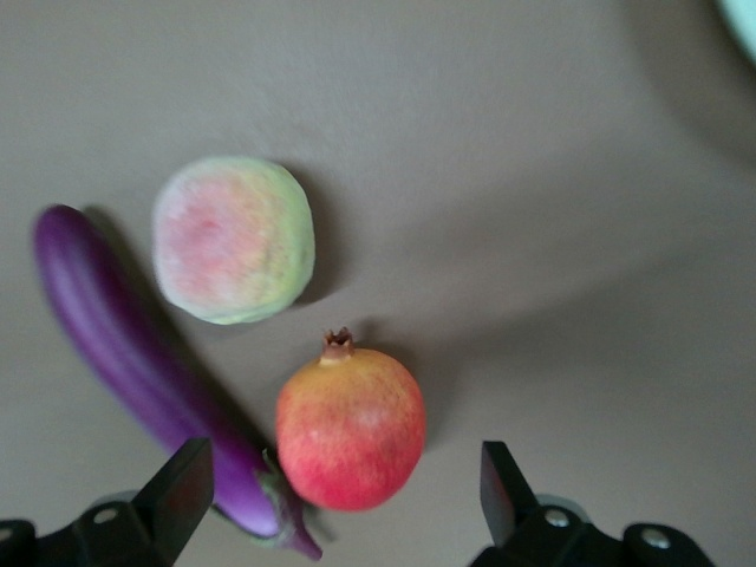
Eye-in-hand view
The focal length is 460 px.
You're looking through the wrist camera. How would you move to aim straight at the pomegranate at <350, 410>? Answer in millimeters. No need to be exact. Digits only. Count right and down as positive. [-2, -1]
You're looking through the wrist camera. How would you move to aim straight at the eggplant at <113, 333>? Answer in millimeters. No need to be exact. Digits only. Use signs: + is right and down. [-128, -26]
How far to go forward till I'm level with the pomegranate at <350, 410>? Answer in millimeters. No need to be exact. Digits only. 35
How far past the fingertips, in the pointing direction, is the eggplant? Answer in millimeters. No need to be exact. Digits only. 79
